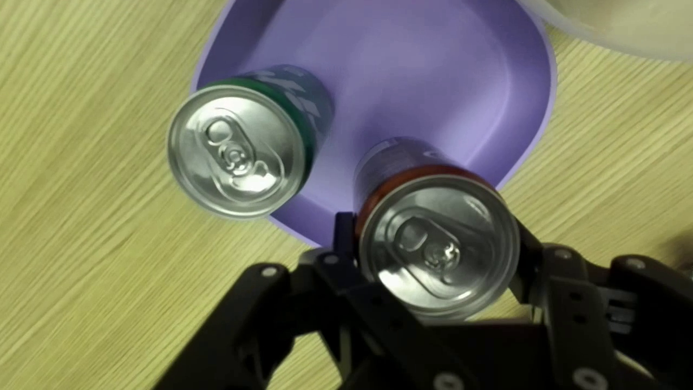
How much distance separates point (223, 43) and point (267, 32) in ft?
0.095

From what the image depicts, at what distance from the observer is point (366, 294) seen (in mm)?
96

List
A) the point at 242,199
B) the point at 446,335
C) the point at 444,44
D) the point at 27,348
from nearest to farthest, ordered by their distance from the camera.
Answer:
the point at 446,335 → the point at 242,199 → the point at 444,44 → the point at 27,348

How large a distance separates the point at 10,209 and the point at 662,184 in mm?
456

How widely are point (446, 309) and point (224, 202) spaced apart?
0.094 m

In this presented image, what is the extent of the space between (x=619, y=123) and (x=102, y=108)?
333 mm

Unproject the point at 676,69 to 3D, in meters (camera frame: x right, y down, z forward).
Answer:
(0.200, -0.075, 0.243)

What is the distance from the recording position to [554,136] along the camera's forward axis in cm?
25.9

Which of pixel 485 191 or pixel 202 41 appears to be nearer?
pixel 485 191

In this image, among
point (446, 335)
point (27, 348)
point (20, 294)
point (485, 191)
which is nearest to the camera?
point (446, 335)

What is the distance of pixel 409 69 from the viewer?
0.241m

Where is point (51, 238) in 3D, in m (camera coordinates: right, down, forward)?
(-0.218, 0.035, 0.289)

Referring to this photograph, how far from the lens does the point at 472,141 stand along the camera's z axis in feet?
0.845

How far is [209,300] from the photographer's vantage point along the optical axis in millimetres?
308

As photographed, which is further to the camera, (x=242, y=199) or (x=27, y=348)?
(x=27, y=348)

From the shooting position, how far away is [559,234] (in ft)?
0.937

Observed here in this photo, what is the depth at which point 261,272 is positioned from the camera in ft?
0.383

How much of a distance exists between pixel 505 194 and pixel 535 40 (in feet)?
0.339

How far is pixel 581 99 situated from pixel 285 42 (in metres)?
0.188

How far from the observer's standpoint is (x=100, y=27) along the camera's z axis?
236mm

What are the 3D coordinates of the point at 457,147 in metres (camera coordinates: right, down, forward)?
(0.071, -0.028, 0.259)

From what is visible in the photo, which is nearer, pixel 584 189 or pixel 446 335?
pixel 446 335

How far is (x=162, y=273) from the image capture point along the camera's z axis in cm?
29.9
